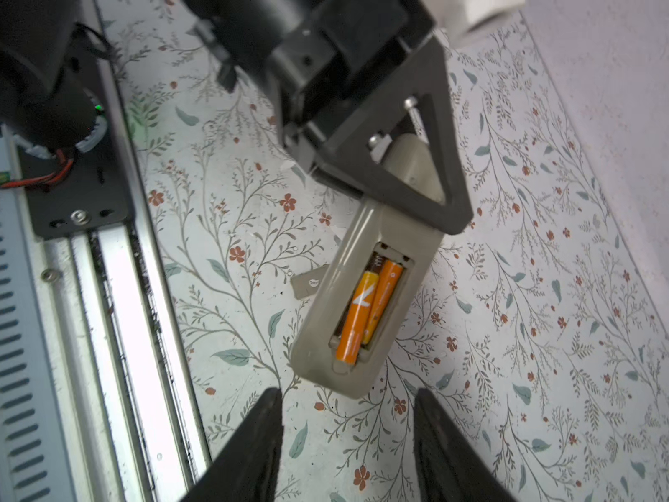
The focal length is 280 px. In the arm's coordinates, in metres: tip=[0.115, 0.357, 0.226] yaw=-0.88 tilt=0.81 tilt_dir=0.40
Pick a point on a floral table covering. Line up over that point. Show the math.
Floral table covering: at (533, 340)
Spot straight below the gripper: (313, 381)
Gap right in the picture: about 0.342 m
Gap up in the picture: about 0.013 m
Picture right, in the arm's axes = (cos(yaw), sin(yaw)) = (cos(-0.88), sin(-0.88)) = (0.637, -0.771)
Picture up, in the arm's axes = (-sin(yaw), cos(yaw)) = (0.771, 0.637)
Move = gap right * picture right + gap up * picture up = 0.342 * (0.637, -0.771) + 0.013 * (0.771, 0.637) = (0.228, -0.255) m
Target = tip + move = (0.115, 0.357) + (0.228, -0.255) = (0.343, 0.102) m
Distance to move = sqrt(0.228^2 + (-0.255)^2) = 0.342 m
Lined up before moving (within 0.02 m)? 0.342 >= 0.02, so no
